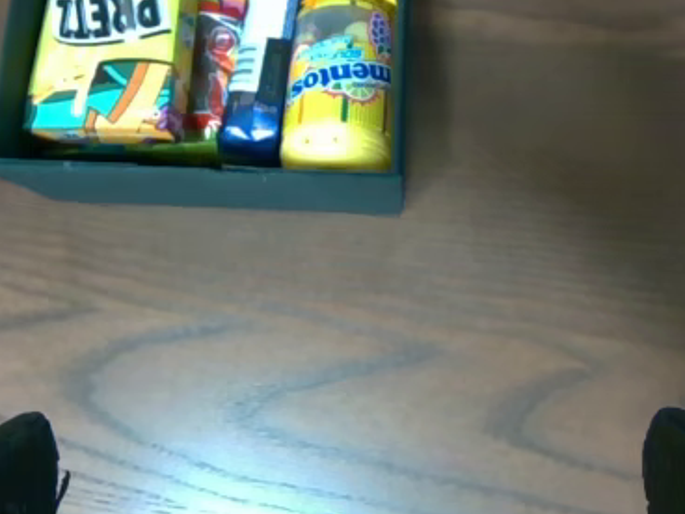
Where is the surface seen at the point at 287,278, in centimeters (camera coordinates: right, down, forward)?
(-3.1, 1.2, 34.0)

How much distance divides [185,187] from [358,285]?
107 mm

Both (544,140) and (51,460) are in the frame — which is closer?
(51,460)

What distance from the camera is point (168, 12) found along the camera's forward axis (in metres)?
0.298

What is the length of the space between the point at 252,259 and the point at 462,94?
6.06 inches

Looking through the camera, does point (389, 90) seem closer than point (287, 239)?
Yes

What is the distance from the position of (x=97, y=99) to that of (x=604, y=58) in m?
0.278

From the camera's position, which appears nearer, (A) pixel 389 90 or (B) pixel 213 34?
(A) pixel 389 90

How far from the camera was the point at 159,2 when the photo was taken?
29.8 cm

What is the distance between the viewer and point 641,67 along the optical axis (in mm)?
340

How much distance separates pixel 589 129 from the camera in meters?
0.337

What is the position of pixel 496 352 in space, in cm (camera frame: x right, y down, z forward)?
(8.2, 5.1, 32.4)

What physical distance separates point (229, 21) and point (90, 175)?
11.5 centimetres

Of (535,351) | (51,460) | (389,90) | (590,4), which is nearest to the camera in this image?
(51,460)

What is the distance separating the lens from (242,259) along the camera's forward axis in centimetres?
34.3

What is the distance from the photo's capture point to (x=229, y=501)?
1.066 ft

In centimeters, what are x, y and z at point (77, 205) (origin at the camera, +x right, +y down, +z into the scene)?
(-15.8, -3.1, 35.6)

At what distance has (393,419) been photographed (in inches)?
12.75

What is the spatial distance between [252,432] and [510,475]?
138 mm

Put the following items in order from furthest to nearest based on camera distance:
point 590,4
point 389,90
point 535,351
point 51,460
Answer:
point 590,4
point 535,351
point 389,90
point 51,460

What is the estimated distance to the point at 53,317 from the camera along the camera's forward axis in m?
0.348

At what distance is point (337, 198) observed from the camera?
12.19 inches

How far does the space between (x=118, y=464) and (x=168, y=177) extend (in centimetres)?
16.3
